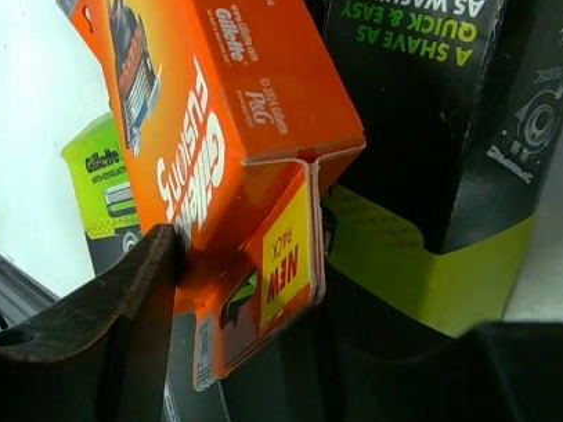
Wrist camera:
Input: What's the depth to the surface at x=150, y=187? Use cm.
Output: 15.6cm
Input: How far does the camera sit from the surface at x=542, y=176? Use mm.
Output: 158mm
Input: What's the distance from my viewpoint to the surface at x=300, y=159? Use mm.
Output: 89mm
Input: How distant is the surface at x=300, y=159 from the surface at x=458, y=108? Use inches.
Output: 1.9in
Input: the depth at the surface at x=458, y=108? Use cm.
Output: 12.0cm
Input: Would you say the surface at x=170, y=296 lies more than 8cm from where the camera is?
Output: Yes
